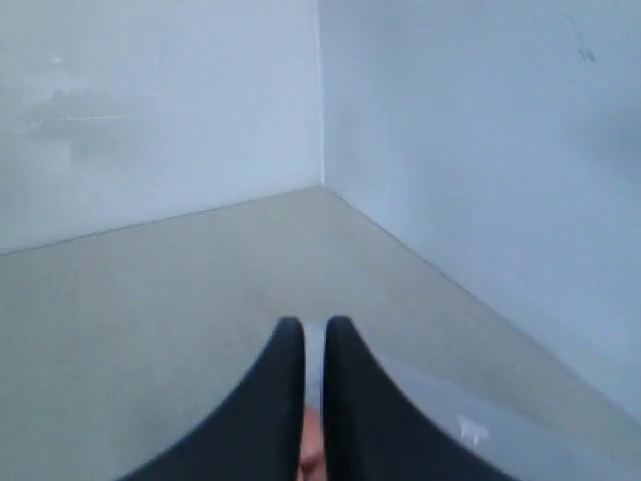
Judging by eye, pixel (367, 375) is 3.5 inches from the camera.
Judging by eye, pixel (164, 209) is 34.1 inches from the camera.
Judging by eye, pixel (471, 181) is 24.5 inches from the camera.
Judging by eye, pixel (67, 211) is 31.2 inches from the camera.
